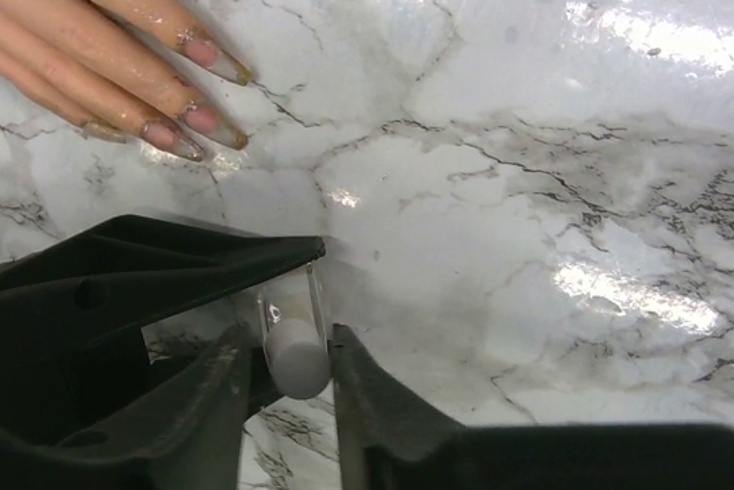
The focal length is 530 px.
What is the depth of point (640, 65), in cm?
14.8
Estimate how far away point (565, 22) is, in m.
0.151
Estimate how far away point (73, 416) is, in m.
0.167
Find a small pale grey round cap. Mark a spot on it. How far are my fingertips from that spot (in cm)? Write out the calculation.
Where the fingertips would meet: pixel (288, 337), depth ≈ 14.9 cm
Small pale grey round cap: pixel (299, 364), depth ≈ 13.4 cm
Forward = object depth - fingertip depth = 13.4 - 14.9 = -1.5 cm
Right of the fingertips ≈ 0.3 cm
Down from the fingertips ≈ 0.5 cm
Total distance = √(forward² + right² + down²) = √((-1.5)² + 0.3² + 0.5²) = 1.6 cm
